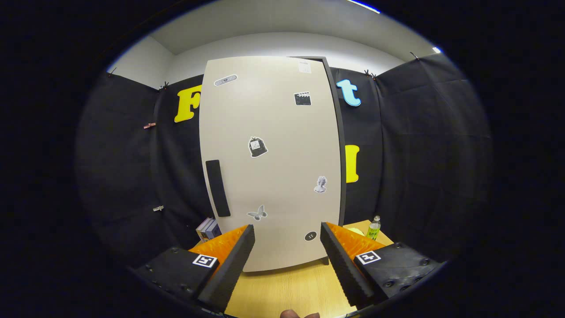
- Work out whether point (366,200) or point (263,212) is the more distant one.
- Point (366,200) is farther.
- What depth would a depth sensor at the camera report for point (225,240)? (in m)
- It's 0.106m away.
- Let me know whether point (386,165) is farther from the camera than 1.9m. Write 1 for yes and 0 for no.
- 0
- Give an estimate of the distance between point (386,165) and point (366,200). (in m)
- Around 0.343m.
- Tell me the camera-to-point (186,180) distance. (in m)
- Close to 0.759m.
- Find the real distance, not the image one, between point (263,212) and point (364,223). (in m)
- They're about 0.764m apart.
